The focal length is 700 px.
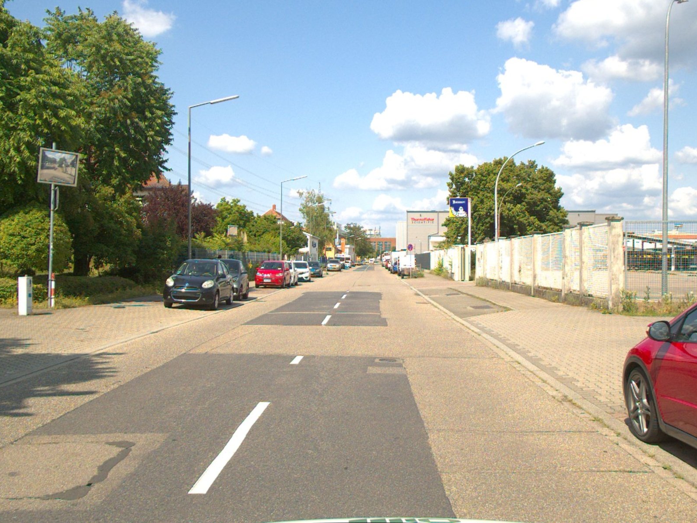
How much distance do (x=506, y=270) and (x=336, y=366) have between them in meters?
24.2

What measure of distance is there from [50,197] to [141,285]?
6308 millimetres

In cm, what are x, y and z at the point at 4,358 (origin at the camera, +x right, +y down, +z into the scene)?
(-530, 142, 1099)

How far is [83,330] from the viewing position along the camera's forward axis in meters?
15.2

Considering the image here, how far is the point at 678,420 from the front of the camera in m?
5.50

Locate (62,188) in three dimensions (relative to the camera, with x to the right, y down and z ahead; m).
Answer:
(-9.75, -2.37, 24.25)

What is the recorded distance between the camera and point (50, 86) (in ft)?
70.6

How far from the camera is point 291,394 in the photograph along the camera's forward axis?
8112mm

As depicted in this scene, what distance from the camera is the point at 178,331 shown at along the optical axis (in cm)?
1520

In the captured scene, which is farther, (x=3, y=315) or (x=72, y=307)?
(x=72, y=307)

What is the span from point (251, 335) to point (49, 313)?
7205mm

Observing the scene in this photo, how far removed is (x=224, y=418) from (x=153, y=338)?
7.45m

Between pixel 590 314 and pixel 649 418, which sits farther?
pixel 590 314

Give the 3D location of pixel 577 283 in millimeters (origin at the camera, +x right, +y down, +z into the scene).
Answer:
(7153, 657, 21800)

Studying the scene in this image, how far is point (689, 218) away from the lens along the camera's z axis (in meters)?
17.6

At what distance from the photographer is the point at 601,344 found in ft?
38.9

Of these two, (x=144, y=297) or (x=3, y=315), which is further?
(x=144, y=297)

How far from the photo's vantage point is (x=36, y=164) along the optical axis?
67.7 feet

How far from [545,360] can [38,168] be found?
48.5ft

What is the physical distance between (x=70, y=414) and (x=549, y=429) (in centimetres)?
468

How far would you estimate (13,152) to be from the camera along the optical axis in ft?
67.1

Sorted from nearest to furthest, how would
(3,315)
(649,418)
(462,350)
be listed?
(649,418)
(462,350)
(3,315)

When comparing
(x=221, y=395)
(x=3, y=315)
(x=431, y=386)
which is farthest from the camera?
(x=3, y=315)
